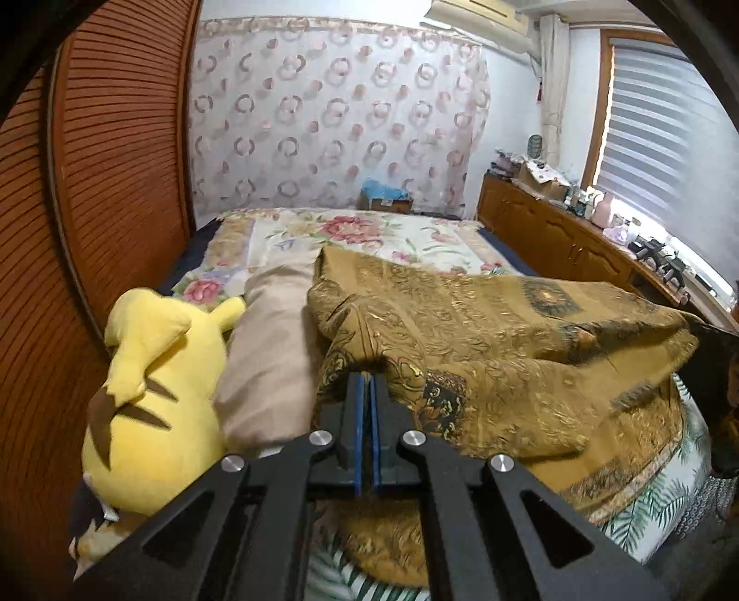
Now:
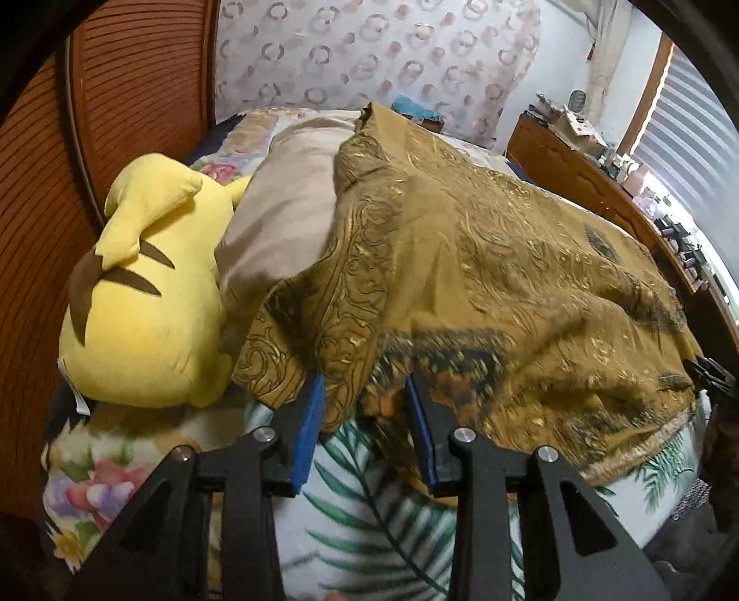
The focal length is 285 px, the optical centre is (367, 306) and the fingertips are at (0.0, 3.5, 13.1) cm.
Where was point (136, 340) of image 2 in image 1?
[155, 468]
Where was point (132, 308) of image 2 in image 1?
[148, 442]
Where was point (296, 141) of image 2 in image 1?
[266, 304]
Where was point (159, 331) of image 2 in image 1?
[174, 461]
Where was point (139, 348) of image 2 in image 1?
[158, 474]
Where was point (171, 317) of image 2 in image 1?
[181, 448]
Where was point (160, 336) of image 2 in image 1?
[175, 465]
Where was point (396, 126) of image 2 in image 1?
[347, 263]
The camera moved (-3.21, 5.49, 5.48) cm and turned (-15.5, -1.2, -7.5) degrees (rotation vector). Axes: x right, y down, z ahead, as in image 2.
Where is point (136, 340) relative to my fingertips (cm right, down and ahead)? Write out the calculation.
Match in image 1: (155, 468)
Lens distortion: too large to triangulate
Estimated depth ≈ 21.0 cm
Right of the camera ≈ -22.6 cm
Down from the camera ≈ 3.3 cm
Offset = (right, down, depth) − fingertips = (-22.6, 3.3, 21.0) − (0.0, 3.5, 13.1) = (-22.6, -0.2, 7.9) cm
Between the fingers? no
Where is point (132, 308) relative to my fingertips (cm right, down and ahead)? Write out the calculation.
Match in image 1: (148, 442)
Lens distortion: too large to triangulate
Estimated depth ≈ 21.5 cm
Right of the camera ≈ -23.8 cm
Down from the camera ≈ 0.1 cm
Offset = (right, down, depth) − fingertips = (-23.8, 0.1, 21.5) − (0.0, 3.5, 13.1) = (-23.8, -3.4, 8.4) cm
Between the fingers? no
